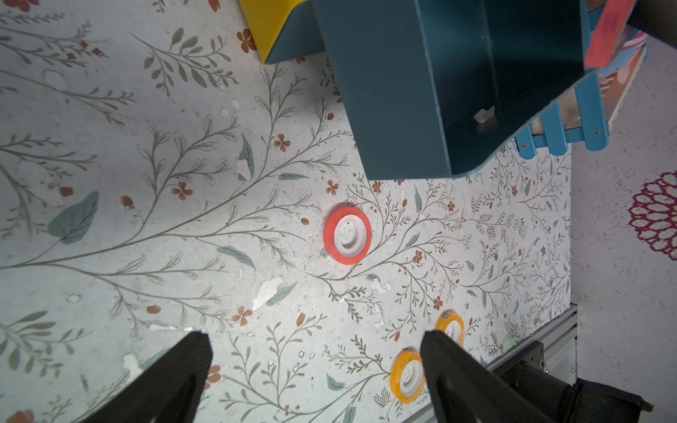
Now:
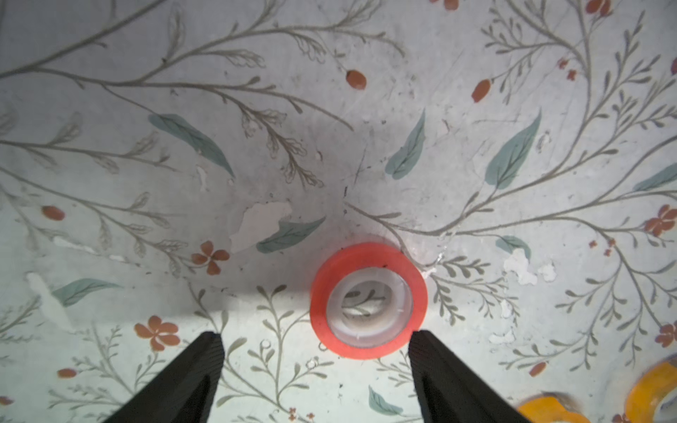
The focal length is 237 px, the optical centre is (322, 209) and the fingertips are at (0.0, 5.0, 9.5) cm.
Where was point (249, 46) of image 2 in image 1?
[263, 214]
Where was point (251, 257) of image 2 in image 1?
[263, 310]
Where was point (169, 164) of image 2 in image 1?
[224, 269]
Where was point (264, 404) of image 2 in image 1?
[270, 408]
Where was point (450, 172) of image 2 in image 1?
[344, 251]
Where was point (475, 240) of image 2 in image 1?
[358, 278]
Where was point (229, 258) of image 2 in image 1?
[252, 313]
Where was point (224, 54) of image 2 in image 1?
[253, 218]
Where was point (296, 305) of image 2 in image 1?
[286, 332]
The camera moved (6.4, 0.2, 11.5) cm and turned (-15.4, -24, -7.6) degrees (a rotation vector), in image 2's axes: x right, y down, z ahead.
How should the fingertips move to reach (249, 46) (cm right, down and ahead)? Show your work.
Match in image 1: (263, 214)
Lens distortion: small
With the camera's turn undone = (263, 214) rotated by (15.4, 24, 7.6) degrees = (368, 147)
Shift in x = 368 - 249 = 119 px
Pixels from centre = 368 - 322 = 46 px
Depth = (focal length × move right - pixels from centre × move ahead) / shift = (237 × 6.4 - 46 × 11.5) / 119 = (1516.8 - 529) / 119 = 987.8 / 119 = 8.3 cm
Right of the camera ≈ -2.5 cm
Down from the camera ≈ -5.4 cm
From the fingertips = (right, down, depth) - fingertips = (-2.5, -5.4, 8.3) - (0.0, 5.0, 9.5) = (-2.5, -10.4, -1.2) cm
Between the fingers? no
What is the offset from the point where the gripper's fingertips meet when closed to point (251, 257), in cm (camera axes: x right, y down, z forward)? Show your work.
Match in image 1: (263, 310)
Lens distortion: small
With the camera's turn undone = (263, 310) rotated by (15.4, 24, 7.6) degrees = (357, 238)
Shift in x = 357 - 251 = 106 px
Pixels from centre = 357 - 322 = 35 px
Depth = (focal length × move right - pixels from centre × move ahead) / shift = (237 × 6.4 - 35 × 11.5) / 106 = (1516.8 - 402.5) / 106 = 1114.3 / 106 = 10.5 cm
Right of the camera ≈ -3.1 cm
Down from the camera ≈ 2.0 cm
From the fingertips = (right, down, depth) - fingertips = (-3.1, 2.0, 10.5) - (0.0, 5.0, 9.5) = (-3.1, -3.0, 1.0) cm
Between the fingers? no
